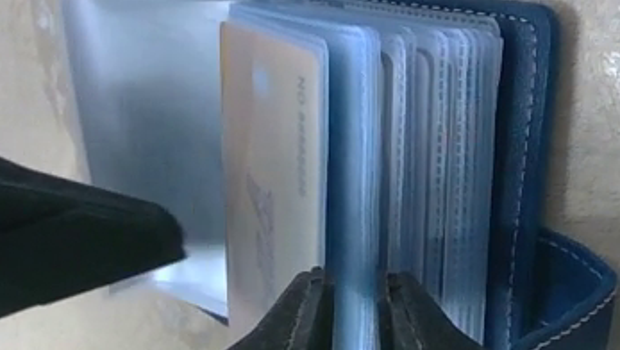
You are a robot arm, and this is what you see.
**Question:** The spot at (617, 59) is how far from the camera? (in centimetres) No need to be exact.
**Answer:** About 13 centimetres.

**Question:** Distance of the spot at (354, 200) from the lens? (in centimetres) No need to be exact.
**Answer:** Its depth is about 15 centimetres.

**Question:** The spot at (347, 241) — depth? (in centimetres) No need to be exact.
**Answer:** 16 centimetres.

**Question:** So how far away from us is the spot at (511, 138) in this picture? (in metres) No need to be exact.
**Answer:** 0.14 metres or so.

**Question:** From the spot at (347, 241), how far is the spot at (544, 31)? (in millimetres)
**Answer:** Approximately 56 millimetres.

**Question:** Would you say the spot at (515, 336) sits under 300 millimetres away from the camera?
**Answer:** yes

